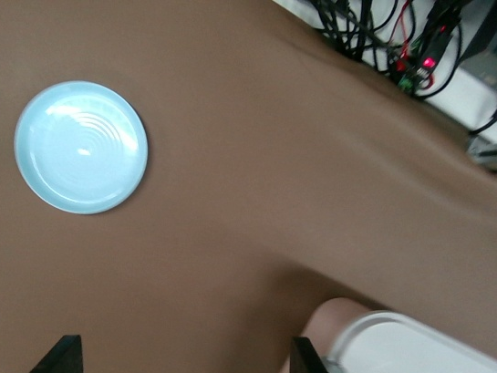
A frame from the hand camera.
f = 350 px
Is the light blue plate small enough across to fit a 9.8 cm opening? Return a boolean.
Answer:
false
